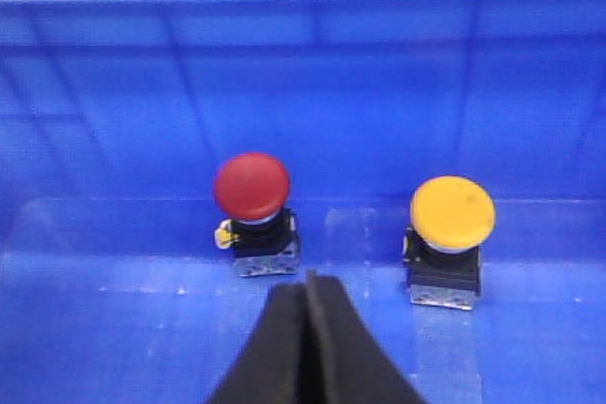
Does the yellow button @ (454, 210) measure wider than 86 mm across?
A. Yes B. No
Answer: B.
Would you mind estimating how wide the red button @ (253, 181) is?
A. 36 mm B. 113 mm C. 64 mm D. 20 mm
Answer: A.
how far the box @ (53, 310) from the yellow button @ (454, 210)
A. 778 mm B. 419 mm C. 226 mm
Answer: C.
